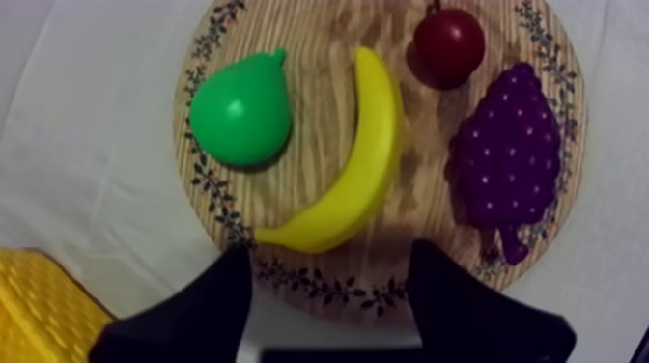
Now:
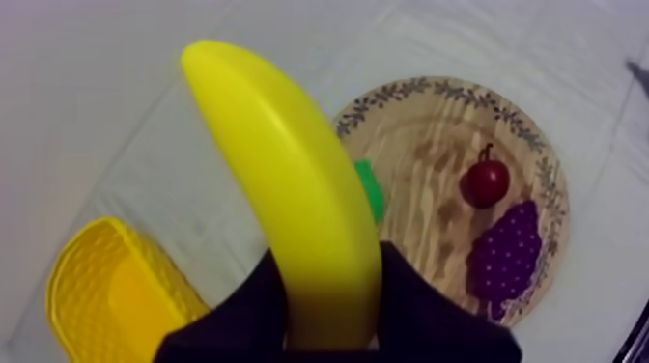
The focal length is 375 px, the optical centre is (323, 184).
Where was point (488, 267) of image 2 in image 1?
[484, 179]
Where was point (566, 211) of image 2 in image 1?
[577, 72]
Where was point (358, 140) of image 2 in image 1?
[240, 35]
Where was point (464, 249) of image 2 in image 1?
[437, 157]
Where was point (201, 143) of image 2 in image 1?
[62, 110]
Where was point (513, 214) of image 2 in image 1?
[502, 87]
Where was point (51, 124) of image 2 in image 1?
out of view
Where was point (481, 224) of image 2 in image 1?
[454, 113]
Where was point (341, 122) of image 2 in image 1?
[213, 19]
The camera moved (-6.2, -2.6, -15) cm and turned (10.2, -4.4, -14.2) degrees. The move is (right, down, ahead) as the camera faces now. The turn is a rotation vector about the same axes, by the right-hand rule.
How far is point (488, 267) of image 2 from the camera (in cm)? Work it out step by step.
Match in image 1: (484, 179)
Lens distortion: too large to triangulate
Depth by eye ~ 35.3 cm
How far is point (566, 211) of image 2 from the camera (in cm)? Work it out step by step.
Match in image 1: (577, 72)
Lens distortion: too large to triangulate
Depth by eye ~ 37.3 cm
